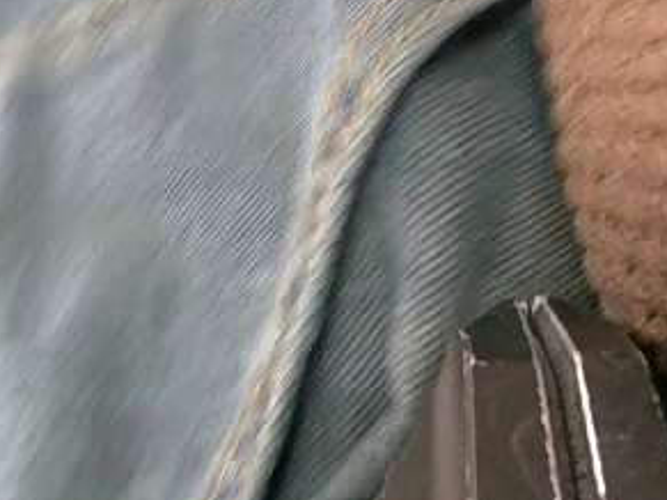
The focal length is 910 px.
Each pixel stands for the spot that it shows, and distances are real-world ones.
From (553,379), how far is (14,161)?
0.301ft

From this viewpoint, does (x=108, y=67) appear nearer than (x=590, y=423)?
No

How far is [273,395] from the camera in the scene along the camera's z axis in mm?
101

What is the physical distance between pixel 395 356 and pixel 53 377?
0.046m

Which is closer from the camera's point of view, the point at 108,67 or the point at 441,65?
the point at 441,65

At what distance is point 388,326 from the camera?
3.79 inches

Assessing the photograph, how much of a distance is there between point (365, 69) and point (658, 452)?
6.0cm

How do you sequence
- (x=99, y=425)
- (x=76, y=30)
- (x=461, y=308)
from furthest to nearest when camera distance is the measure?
(x=76, y=30) → (x=99, y=425) → (x=461, y=308)

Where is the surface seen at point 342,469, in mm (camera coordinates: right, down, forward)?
(1, 23, 93)

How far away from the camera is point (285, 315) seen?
10.4cm

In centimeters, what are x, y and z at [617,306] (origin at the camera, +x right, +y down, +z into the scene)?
(2.6, 0.5, 8.1)

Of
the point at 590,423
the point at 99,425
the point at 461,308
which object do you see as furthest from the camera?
the point at 99,425

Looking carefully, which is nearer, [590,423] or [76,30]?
[590,423]

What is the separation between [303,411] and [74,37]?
0.069 meters

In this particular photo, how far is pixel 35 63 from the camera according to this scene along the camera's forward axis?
13.7 cm

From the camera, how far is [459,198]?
0.095 meters

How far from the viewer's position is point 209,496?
0.334 ft

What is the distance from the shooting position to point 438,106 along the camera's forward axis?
0.327 ft

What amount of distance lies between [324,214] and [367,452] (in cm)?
2.7

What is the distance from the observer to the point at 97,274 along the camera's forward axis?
0.119 meters

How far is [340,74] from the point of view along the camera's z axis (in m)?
0.108

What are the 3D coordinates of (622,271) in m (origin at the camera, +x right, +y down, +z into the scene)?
(0.026, 0.002, 0.080)

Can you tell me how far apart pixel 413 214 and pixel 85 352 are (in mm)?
46
